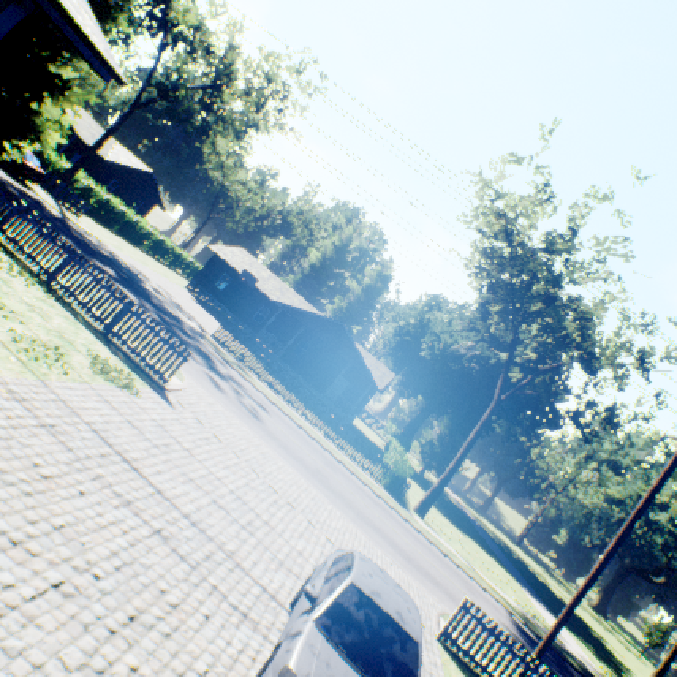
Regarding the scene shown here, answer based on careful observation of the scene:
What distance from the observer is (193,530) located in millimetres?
9126

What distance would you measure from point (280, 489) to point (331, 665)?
29.0 feet

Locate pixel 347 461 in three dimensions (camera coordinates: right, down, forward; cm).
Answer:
(58, 660, 2806)

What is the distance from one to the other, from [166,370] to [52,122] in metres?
9.76

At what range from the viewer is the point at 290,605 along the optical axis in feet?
29.9

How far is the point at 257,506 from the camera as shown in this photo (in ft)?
40.5

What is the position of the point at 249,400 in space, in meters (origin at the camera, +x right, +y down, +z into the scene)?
(-3.89, 2.71, 23.03)

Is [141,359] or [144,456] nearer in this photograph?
[144,456]

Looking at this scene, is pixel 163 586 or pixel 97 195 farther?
pixel 97 195

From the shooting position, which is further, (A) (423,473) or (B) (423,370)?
(A) (423,473)

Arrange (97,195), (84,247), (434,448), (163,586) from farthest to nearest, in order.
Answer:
(434,448) > (97,195) > (84,247) > (163,586)

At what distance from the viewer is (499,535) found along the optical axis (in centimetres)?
7256

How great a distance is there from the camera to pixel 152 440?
1125 cm

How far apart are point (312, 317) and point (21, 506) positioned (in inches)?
1440

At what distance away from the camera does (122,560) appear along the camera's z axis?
7035mm

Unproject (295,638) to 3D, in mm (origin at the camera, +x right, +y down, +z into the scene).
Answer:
(-494, 3574, 6352)

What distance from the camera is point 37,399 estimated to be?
914cm

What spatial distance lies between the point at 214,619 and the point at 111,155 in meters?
50.7

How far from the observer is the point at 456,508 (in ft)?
189

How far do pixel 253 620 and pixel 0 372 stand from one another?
5872 mm

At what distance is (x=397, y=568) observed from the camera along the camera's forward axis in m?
16.6

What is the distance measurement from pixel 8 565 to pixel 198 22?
40.5m

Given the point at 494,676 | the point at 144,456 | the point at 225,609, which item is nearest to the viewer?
the point at 225,609
